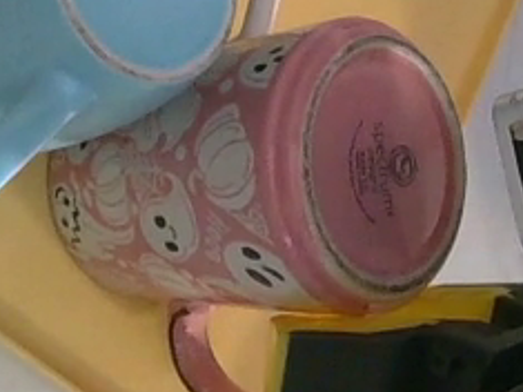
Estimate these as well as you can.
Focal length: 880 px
- With x increasing rightward, is the step dx from the light blue mug near (36, 7) to the image centre positive?
- yes
- If objects in the photo were listed from top to bottom, which of the light blue mug near (36, 7) or the pink mug near (259, 185) would come later?
- the pink mug
- In a y-up frame laid over the photo, is the y component of the offset vector from the pink mug near (259, 185) toward the light blue mug near (36, 7) positive or negative?
- positive
- Which way could the pink mug near (259, 185) slide in the image and risk hitting the light blue mug near (36, 7), left or right?
- left
- Would pulling the yellow tray near (459, 7) to the right bring it closer to the centre of the photo?
- no
